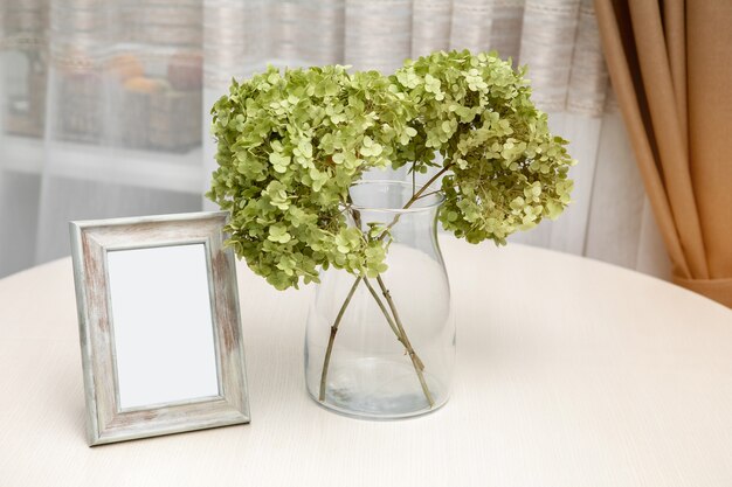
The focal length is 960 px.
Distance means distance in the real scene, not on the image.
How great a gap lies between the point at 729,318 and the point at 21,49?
1.45 m

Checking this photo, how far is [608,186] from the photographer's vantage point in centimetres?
161

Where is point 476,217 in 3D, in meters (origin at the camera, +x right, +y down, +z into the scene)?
(0.10, -0.02, 0.87)

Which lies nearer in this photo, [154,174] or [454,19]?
[454,19]

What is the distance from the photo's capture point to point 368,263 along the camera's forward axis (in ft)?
2.61

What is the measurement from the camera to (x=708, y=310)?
3.97ft

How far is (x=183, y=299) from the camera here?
87 cm

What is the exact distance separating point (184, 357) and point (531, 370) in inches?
14.8

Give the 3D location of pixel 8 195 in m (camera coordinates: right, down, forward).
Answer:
(-0.75, -0.10, 2.02)

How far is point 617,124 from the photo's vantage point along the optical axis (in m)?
1.58

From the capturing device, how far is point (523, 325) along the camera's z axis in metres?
1.15

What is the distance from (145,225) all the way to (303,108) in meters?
0.20

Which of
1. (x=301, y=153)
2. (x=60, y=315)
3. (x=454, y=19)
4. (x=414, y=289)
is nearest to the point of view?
(x=301, y=153)

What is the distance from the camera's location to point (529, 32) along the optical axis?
4.99 ft

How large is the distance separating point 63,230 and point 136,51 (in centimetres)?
40

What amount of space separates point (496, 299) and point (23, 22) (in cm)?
120

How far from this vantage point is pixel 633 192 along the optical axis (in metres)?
1.61

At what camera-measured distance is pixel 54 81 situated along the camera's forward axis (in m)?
1.88

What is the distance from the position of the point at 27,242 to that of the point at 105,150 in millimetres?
334

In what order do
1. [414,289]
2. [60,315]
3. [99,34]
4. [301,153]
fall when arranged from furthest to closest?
[99,34], [60,315], [414,289], [301,153]

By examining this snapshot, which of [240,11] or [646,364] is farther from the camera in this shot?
[240,11]

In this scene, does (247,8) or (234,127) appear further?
(247,8)

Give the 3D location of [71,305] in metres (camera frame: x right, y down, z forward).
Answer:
(-0.35, 0.07, 1.15)
